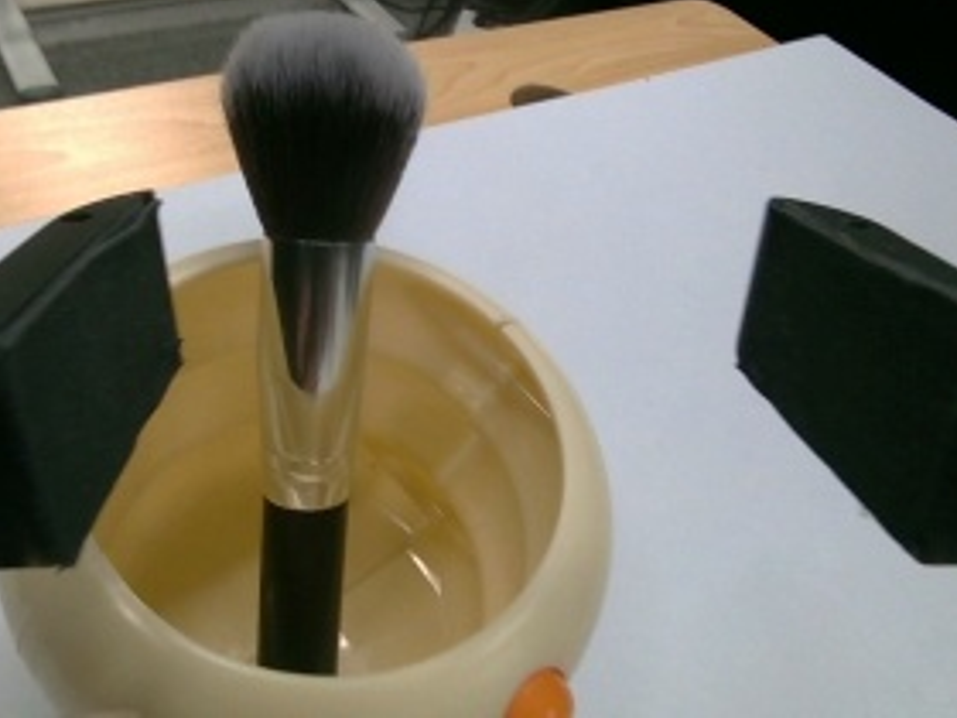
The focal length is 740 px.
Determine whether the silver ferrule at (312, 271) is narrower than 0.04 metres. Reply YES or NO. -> YES
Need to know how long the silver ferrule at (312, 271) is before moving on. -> 0.046 metres
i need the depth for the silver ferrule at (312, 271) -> 0.123 metres
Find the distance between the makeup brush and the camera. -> 0.105 metres
